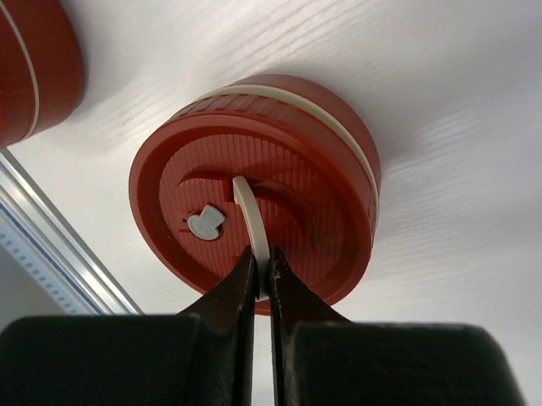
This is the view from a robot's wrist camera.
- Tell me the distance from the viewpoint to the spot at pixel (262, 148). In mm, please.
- About 125 millimetres from the camera.
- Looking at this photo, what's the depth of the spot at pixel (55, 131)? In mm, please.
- Close to 259 millimetres.
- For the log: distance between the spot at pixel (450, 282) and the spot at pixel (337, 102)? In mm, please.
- I get 136 millimetres.
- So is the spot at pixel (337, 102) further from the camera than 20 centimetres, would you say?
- no
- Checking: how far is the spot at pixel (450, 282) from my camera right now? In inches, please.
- That's 8.2 inches.
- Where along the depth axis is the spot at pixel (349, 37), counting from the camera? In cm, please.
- It's 15.5 centimetres away.
